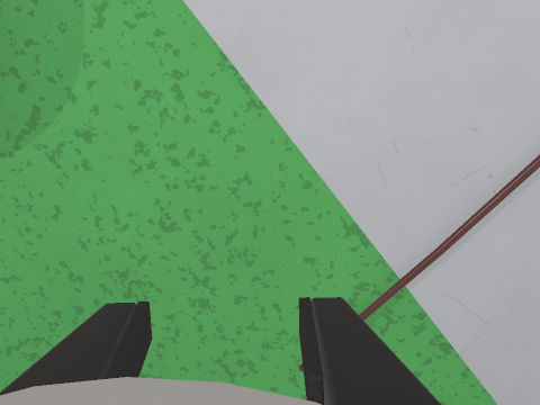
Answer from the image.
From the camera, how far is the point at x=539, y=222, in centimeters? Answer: 24.8 centimeters
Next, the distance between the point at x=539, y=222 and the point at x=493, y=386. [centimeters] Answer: 8.5 centimeters
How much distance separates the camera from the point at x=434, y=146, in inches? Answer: 9.4 inches
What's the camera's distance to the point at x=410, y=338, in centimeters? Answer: 28.6 centimeters
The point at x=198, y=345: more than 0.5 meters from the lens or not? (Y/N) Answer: N
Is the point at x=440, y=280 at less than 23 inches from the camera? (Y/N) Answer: Y
